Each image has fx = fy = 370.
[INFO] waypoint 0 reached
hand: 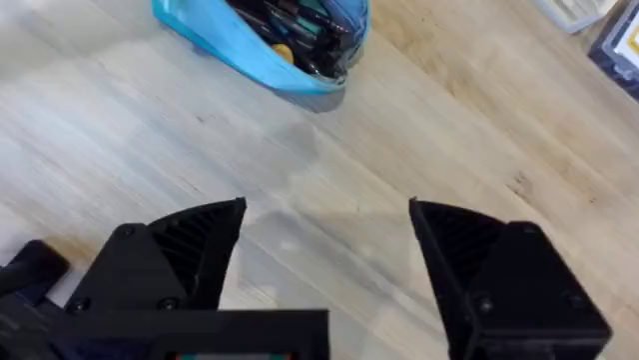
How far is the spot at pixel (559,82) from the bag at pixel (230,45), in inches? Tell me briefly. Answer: Close to 16.2 in.
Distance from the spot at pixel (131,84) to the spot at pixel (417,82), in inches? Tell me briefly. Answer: My estimate is 12.9 in.
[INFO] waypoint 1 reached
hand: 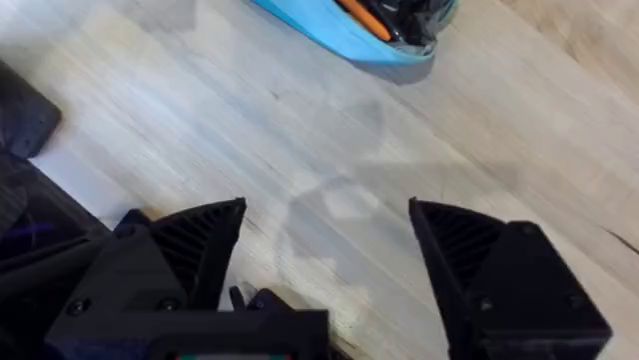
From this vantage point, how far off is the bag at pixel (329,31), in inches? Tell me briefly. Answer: Looks like 12.7 in.
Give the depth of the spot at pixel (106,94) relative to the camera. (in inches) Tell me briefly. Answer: Approximately 16.2 in.
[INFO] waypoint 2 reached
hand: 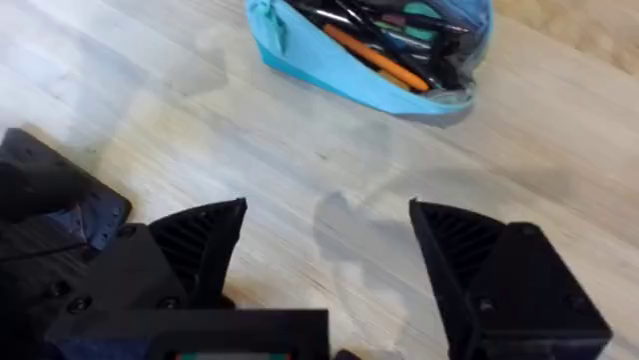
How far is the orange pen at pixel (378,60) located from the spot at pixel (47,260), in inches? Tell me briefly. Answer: Close to 18.7 in.
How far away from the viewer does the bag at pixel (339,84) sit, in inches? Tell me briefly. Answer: It's roughly 14.3 in from the lens.
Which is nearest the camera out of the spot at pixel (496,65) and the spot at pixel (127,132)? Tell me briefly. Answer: The spot at pixel (496,65) is closest.
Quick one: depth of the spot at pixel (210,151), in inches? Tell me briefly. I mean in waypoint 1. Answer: I'd estimate 15.9 in.
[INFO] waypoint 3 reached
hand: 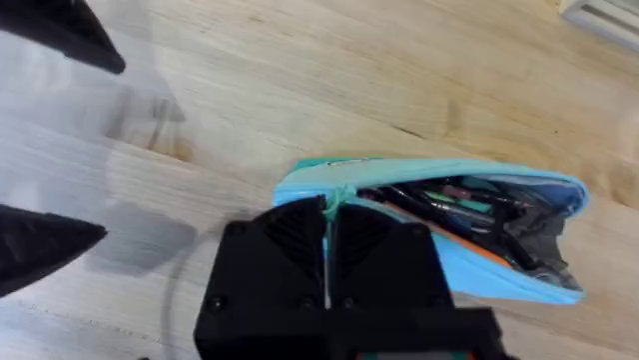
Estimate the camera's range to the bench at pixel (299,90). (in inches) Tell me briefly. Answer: Maybe 13.2 in.
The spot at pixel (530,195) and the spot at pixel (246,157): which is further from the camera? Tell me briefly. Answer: The spot at pixel (246,157).
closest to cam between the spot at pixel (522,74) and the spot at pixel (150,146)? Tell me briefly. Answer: The closer one is the spot at pixel (150,146).
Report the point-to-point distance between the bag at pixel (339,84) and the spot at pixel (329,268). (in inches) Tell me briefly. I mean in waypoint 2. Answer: Around 7.8 in, point to point.
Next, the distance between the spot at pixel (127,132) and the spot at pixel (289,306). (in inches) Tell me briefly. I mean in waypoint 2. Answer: Roughly 11.4 in in a straight line.
